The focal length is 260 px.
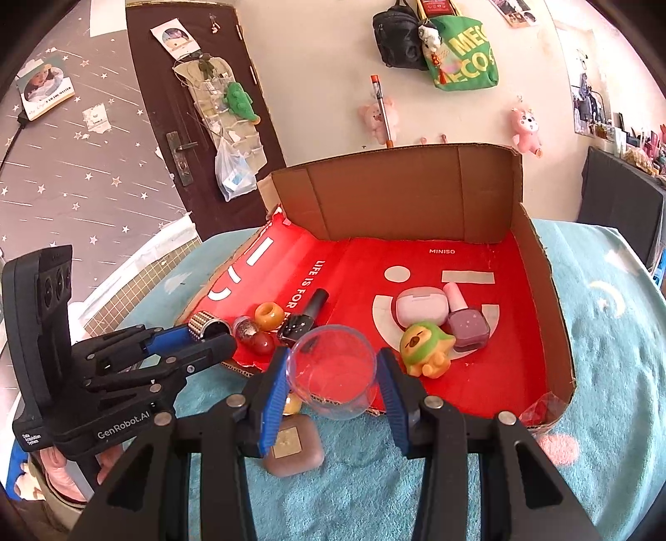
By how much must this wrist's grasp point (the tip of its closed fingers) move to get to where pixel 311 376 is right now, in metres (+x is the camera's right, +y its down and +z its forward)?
(-0.013, 0.011, 0.004)

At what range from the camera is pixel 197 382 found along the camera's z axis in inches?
10.00

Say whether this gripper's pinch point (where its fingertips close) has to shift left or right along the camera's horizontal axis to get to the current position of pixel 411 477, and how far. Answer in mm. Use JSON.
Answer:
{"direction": "right", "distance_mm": 53}

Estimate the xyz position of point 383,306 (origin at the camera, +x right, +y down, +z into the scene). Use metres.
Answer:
(0.053, 0.019, 0.270)

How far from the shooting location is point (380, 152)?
0.285 meters

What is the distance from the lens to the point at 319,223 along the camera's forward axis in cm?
40.1

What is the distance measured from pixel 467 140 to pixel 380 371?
1.361 m

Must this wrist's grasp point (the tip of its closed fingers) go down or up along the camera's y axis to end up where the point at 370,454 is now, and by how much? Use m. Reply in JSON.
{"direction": "down", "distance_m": 0.087}

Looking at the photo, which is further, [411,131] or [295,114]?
[295,114]

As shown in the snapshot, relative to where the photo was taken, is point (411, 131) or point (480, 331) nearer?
point (480, 331)

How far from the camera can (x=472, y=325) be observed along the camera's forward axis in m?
0.196

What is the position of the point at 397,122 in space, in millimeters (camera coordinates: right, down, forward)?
(316, -831, 1045)

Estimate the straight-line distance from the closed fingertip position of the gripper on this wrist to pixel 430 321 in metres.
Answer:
0.105

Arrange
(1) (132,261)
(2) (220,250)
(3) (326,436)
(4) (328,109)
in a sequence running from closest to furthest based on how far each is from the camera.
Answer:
(3) (326,436) → (2) (220,250) → (1) (132,261) → (4) (328,109)

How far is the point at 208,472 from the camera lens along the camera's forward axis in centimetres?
4.6

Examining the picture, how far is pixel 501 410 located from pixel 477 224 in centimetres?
23.7

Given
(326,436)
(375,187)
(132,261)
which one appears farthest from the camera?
(132,261)

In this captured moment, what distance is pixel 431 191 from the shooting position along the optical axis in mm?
294

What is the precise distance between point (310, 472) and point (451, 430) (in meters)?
0.147

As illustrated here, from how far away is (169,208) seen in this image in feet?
2.588

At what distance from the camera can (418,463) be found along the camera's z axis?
0.144m

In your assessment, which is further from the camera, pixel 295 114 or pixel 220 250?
pixel 295 114

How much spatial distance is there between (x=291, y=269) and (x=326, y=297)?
0.345ft

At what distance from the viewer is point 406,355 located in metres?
0.190

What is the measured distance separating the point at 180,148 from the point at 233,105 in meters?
0.372

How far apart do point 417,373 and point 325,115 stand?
1.449m

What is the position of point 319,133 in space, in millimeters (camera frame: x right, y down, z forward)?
(-84, -903, 1286)
